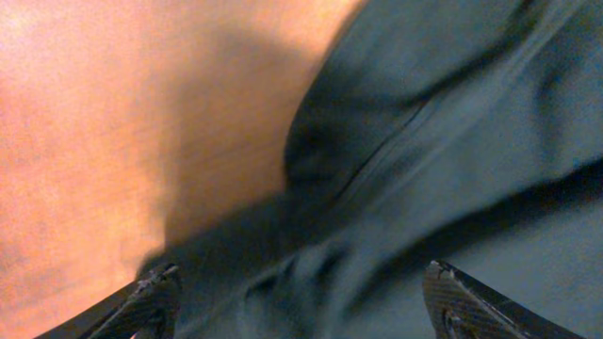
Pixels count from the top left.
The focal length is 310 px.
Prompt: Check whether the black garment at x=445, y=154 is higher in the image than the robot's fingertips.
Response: yes

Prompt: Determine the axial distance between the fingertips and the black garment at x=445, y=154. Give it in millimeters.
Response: 94 millimetres

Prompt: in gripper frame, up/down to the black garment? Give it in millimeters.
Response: up by 1 millimetre

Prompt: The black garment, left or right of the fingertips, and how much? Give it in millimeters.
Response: right by 83 millimetres

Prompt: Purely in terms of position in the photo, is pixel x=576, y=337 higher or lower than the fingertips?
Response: lower

